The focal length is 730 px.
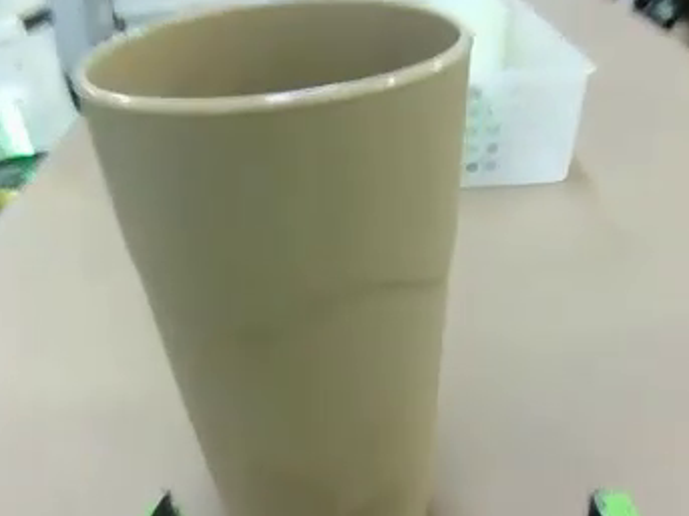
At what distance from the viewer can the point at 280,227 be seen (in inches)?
5.17

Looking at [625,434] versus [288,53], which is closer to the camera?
[288,53]

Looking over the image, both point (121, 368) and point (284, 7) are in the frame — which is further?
point (121, 368)

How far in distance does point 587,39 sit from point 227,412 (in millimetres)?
666

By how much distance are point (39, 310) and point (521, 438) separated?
0.804ft

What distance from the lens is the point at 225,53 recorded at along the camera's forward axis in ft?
0.615

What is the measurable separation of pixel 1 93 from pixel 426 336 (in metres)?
0.815

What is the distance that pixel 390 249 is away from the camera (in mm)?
143

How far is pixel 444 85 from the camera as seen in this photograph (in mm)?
132

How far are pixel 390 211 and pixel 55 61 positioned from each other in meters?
0.845

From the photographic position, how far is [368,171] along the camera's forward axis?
0.130 m

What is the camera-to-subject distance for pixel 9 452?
26.8 centimetres

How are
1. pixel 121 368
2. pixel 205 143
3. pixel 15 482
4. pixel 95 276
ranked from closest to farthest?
pixel 205 143
pixel 15 482
pixel 121 368
pixel 95 276

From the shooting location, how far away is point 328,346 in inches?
5.91

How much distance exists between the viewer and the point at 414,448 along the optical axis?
0.189 meters

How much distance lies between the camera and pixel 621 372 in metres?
0.284

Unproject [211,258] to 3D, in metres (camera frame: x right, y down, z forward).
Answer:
(-0.025, 0.000, 0.137)

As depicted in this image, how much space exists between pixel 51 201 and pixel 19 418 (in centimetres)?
21.3

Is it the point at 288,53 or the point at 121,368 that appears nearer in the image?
the point at 288,53

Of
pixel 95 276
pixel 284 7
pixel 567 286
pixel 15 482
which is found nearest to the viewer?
pixel 284 7

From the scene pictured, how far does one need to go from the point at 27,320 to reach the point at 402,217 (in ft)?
0.896

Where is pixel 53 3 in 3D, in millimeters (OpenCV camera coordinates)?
(-1546, -1358, 3526)

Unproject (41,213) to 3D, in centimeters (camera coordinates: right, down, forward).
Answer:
(-19.7, -3.0, 44.8)
